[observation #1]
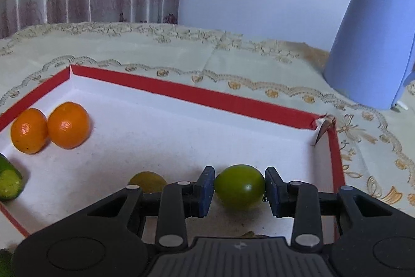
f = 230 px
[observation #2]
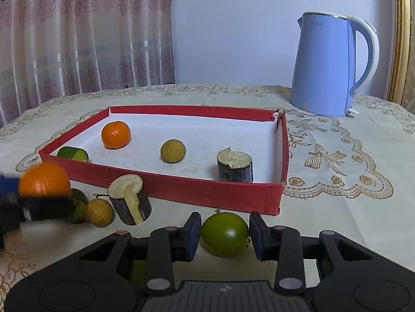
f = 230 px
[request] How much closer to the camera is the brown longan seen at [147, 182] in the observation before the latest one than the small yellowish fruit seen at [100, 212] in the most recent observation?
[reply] 32 mm.
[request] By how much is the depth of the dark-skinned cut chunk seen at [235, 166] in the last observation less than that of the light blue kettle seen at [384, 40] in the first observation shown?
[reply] 81 mm.
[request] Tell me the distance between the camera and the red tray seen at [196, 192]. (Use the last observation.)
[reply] 199 mm.
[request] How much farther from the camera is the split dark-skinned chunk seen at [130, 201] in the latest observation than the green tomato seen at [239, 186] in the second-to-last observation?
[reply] 46 mm.
